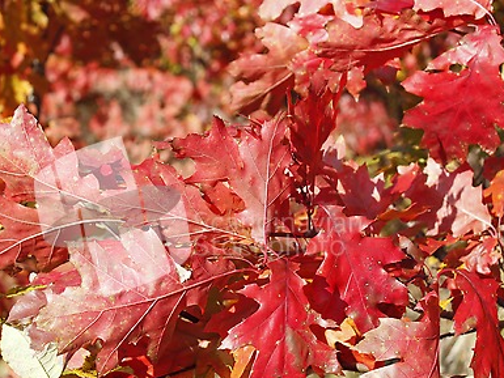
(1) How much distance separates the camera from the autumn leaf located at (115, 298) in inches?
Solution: Close to 32.1 in.
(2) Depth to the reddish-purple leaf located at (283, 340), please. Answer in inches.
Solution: Around 32.5 in.
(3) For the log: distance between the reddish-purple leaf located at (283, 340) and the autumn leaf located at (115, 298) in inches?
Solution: That's roughly 4.6 in.
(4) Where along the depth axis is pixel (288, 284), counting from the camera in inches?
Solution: I'd say 32.6 in.
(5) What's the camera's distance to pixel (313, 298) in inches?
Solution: Its depth is about 33.5 in.
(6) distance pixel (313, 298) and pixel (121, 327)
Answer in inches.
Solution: I'd say 5.4 in.
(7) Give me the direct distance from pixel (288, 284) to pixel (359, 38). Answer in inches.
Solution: ~8.8 in
